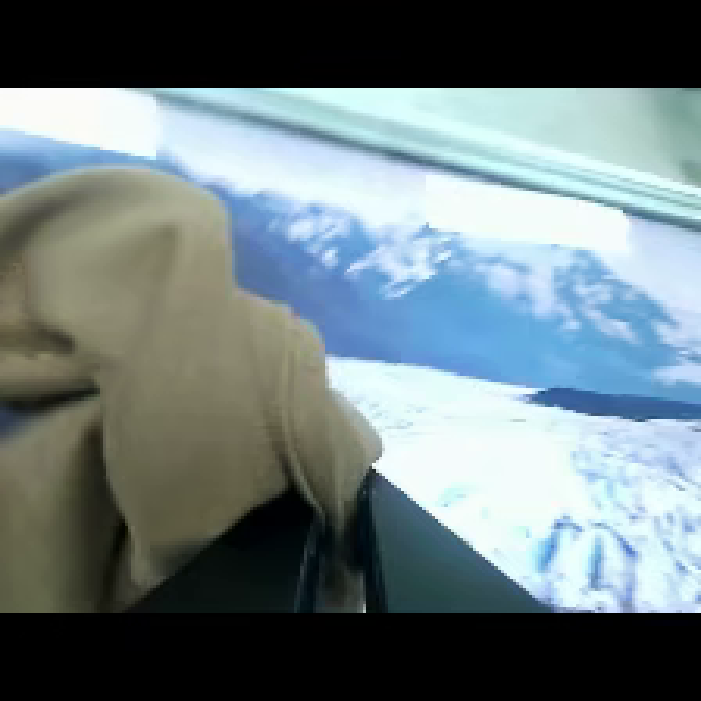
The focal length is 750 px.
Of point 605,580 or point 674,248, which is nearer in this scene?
point 605,580

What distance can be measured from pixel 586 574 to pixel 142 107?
2.010ft

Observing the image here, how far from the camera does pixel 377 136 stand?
85.0cm

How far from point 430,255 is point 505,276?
0.085 meters

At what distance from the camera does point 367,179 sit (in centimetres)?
80.5

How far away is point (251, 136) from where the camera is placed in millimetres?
789

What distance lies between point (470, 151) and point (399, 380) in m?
0.348

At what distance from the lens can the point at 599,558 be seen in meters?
0.649

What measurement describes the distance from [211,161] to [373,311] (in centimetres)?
22.5

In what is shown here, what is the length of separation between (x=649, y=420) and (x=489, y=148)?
0.364 meters

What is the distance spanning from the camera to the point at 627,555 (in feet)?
2.164

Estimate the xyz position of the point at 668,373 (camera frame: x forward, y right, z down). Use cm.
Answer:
(78.1, 35.4, 1.2)

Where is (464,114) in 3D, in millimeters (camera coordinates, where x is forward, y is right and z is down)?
(925, 168, -306)

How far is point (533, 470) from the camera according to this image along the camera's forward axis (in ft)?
2.209

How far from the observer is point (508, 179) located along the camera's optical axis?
882 millimetres

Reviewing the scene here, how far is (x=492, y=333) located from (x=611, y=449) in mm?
157

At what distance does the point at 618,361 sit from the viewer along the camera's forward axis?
771mm

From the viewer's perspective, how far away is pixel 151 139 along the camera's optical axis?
0.745m

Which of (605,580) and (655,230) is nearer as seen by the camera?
(605,580)

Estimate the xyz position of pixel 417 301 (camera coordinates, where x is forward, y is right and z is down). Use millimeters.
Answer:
(734, 88, -59)
